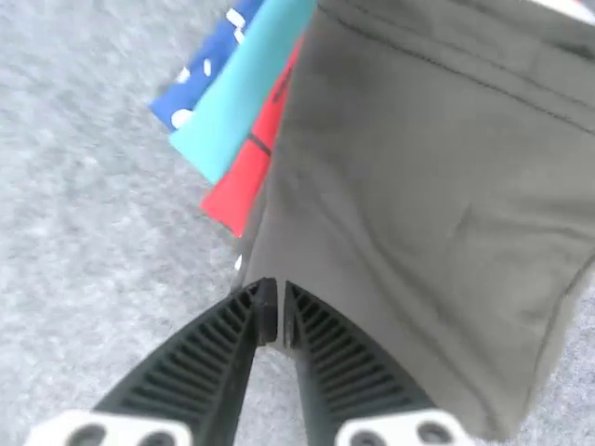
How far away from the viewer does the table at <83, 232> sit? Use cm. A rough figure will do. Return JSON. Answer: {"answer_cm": 26}
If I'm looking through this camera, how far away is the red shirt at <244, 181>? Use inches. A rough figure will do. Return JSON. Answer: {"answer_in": 8}
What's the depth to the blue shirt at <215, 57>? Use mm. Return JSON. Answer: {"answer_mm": 213}
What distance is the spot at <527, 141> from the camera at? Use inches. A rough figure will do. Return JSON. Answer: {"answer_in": 8}
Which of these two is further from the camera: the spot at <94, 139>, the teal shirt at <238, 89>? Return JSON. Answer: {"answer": "spot at <94, 139>"}
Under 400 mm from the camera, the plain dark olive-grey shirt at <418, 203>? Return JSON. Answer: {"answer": true}
